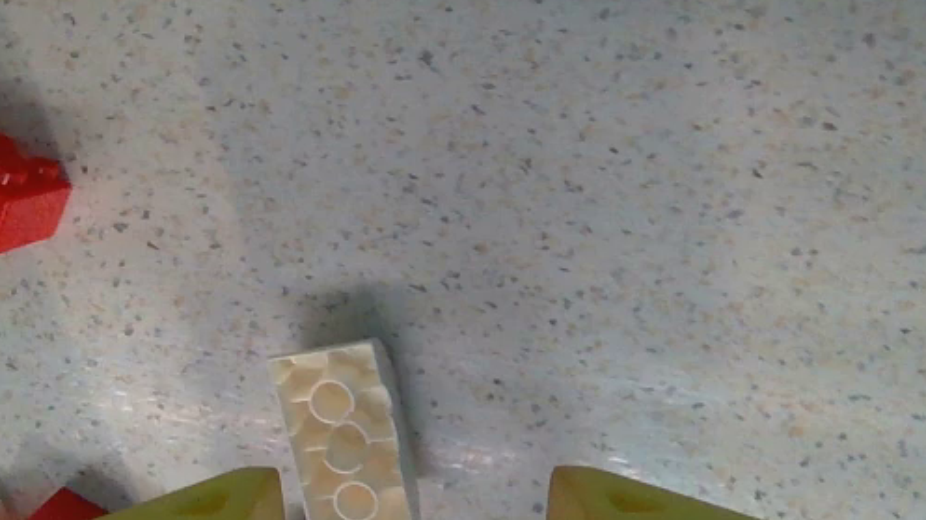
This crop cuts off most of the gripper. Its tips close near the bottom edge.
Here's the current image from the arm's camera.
What's the fingertip-to-target distance if the target is the cream brick? Answer in a sentence. Measured from the fingertips, the cream brick is 4.9 inches away.
